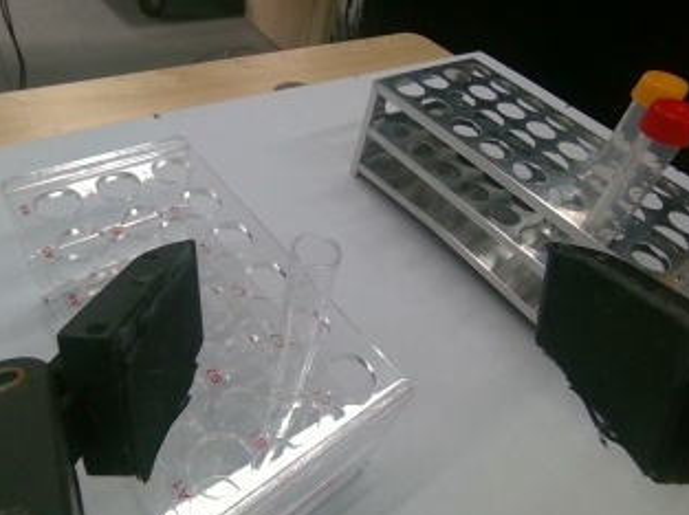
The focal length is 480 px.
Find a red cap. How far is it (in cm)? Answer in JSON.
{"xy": [672, 124], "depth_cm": 18.6}
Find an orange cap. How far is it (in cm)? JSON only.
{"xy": [659, 84], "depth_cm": 22.6}
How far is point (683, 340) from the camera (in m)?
0.068
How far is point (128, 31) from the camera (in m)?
1.930
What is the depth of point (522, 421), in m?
0.236
